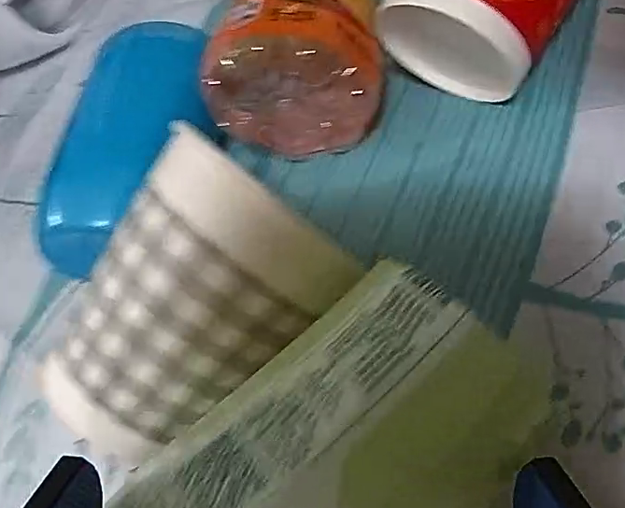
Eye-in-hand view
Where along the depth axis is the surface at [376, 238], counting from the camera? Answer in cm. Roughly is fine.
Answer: 19
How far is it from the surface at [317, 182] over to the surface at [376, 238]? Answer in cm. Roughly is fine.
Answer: 4
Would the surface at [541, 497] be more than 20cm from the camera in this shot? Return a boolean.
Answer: False
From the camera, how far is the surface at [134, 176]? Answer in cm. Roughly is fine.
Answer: 20
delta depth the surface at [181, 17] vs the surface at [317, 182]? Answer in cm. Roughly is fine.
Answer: 14
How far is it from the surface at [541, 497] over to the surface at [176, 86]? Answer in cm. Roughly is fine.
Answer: 19
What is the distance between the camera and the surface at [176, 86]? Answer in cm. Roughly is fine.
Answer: 21
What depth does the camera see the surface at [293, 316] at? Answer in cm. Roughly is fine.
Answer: 14
